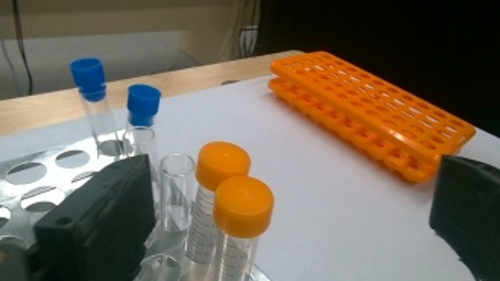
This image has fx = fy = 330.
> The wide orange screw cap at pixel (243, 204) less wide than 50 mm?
Yes.
